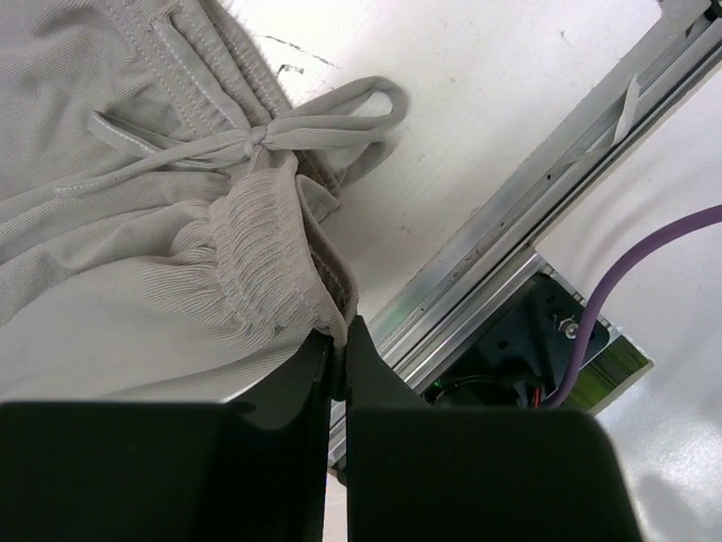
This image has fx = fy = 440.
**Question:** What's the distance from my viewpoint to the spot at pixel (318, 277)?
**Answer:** 14.3 cm.

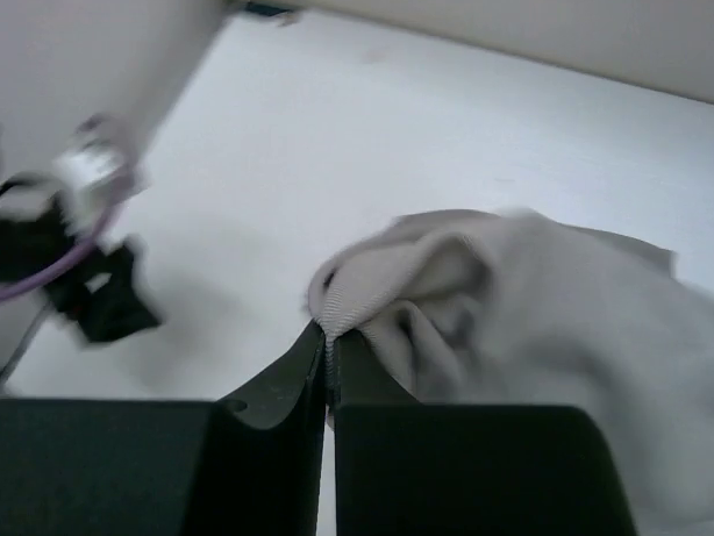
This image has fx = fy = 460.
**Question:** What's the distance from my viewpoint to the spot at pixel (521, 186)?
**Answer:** 53.3 cm.

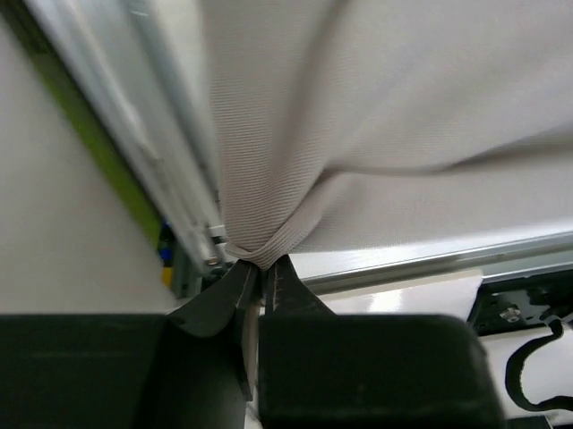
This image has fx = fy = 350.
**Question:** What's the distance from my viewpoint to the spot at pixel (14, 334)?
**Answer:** 3.3 cm.

